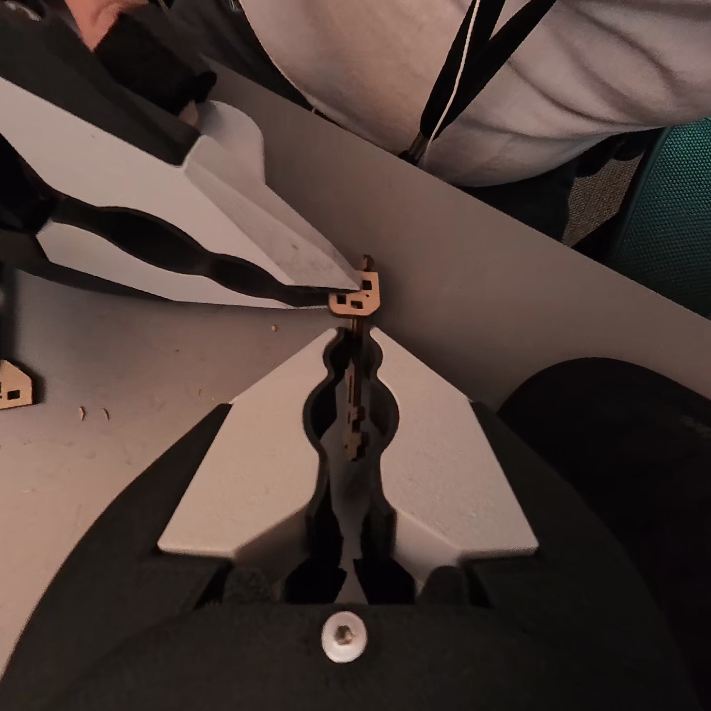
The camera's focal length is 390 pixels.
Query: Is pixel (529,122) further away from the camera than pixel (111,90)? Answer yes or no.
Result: Yes
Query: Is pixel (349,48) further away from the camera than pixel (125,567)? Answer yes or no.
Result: Yes
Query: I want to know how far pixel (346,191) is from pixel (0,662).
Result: Somewhere around 8.3 in.
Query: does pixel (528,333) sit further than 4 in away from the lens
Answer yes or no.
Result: Yes
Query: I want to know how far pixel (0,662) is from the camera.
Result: 5.0 in.
